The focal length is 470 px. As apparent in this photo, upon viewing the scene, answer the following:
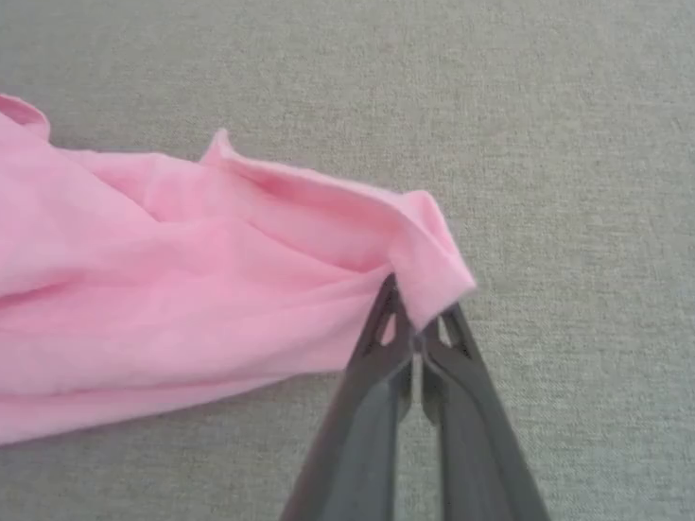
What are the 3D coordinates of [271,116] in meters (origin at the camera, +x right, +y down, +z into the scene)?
(-0.035, -0.068, 0.224)

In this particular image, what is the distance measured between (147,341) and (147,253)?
0.03m

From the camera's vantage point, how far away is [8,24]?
30.3 cm

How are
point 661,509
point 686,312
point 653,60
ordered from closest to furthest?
point 661,509 < point 686,312 < point 653,60

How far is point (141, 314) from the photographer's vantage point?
0.492 feet

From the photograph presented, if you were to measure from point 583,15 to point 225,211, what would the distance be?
0.22 meters

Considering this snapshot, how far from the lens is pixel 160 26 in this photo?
10.87 inches

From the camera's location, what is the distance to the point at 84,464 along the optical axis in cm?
16.6

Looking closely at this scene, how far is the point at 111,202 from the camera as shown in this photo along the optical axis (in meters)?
0.16

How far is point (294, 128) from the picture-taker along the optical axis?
8.61 inches

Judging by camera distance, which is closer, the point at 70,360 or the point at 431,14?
the point at 70,360

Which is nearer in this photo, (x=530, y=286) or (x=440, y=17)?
(x=530, y=286)

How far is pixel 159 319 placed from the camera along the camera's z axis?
0.485ft

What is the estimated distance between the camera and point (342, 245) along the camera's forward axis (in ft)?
0.48

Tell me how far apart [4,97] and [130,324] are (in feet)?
0.46

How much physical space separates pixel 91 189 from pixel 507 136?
0.16 metres

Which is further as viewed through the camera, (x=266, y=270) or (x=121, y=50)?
(x=121, y=50)

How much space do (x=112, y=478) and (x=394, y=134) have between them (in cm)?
16.7

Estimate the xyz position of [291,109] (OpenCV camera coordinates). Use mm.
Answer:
(-26, -72, 225)

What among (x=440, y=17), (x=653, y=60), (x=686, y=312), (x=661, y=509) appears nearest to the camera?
(x=661, y=509)

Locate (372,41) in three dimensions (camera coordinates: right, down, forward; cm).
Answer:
(1.3, -11.6, 24.3)

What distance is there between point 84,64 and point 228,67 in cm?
8.4

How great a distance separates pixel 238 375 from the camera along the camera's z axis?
0.15 meters
